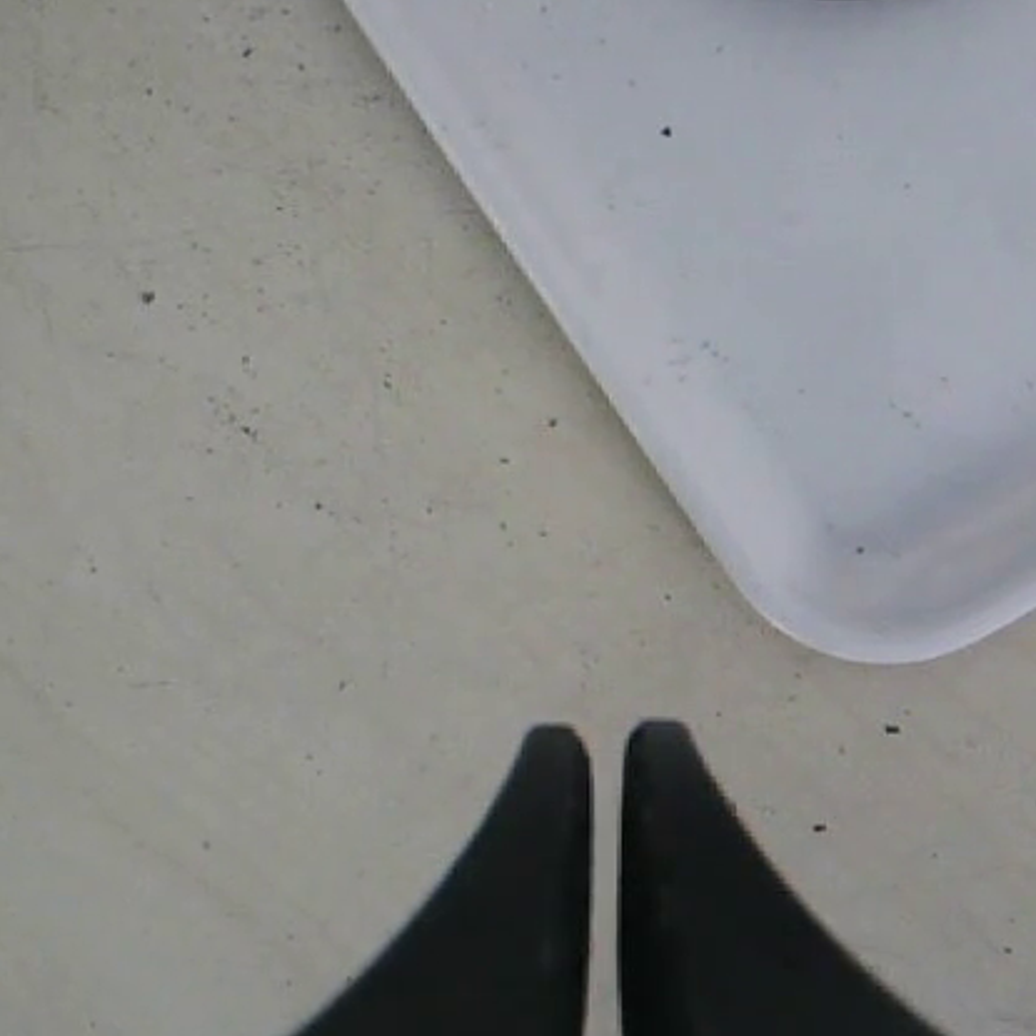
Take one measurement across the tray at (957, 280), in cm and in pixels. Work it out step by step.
True span ≈ 12.1 cm
Opposite edges: (861, 1), (861, 660)
Apparent span = 660 - 1 = 659 px
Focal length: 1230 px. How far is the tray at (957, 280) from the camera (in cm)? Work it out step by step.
Distance = focal length × true span / apparent span = 1230 × 12.1 / 659 = 22.6 cm
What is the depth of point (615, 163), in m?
0.235
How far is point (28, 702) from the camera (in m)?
0.278
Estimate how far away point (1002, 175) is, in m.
0.224
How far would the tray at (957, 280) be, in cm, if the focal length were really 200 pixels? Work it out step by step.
Distance = focal length × true span / apparent span = 200 × 12.1 / 659 = 3.7 cm
